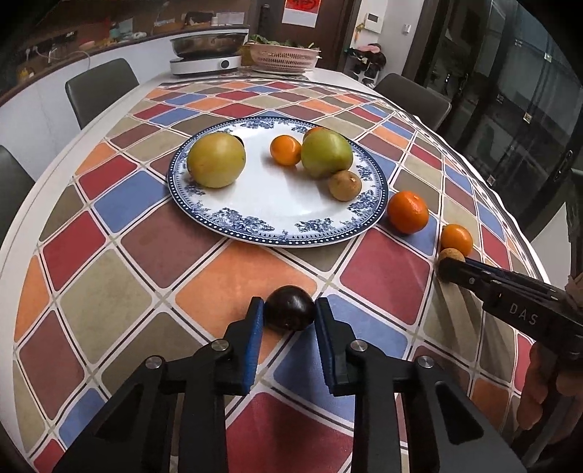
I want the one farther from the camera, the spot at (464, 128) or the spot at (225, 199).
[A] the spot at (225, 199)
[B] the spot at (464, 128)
[B] the spot at (464, 128)
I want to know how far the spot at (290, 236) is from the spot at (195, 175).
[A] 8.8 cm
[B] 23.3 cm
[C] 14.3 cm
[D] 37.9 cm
[A] 8.8 cm
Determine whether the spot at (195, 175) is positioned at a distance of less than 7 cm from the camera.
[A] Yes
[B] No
[B] No
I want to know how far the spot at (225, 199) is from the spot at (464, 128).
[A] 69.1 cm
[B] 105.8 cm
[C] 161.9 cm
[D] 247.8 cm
[C] 161.9 cm
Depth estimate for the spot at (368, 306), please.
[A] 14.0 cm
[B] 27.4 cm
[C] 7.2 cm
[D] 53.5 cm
[A] 14.0 cm
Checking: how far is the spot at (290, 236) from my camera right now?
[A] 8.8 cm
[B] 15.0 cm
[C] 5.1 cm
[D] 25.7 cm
[B] 15.0 cm
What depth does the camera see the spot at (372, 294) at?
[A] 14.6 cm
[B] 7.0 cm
[A] 14.6 cm
